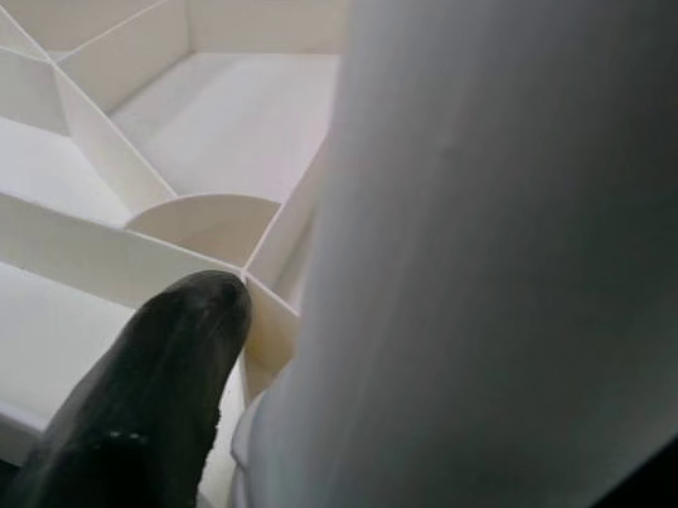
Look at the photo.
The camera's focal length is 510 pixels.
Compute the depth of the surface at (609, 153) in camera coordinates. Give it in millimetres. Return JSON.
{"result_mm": 46}
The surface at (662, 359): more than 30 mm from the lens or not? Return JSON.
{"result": true}
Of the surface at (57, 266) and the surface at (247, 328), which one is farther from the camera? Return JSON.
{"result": "surface at (57, 266)"}
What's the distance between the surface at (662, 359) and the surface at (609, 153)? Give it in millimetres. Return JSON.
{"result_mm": 24}
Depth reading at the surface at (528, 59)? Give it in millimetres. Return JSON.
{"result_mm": 51}
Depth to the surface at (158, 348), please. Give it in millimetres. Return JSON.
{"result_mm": 65}
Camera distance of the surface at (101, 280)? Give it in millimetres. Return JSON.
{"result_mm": 139}
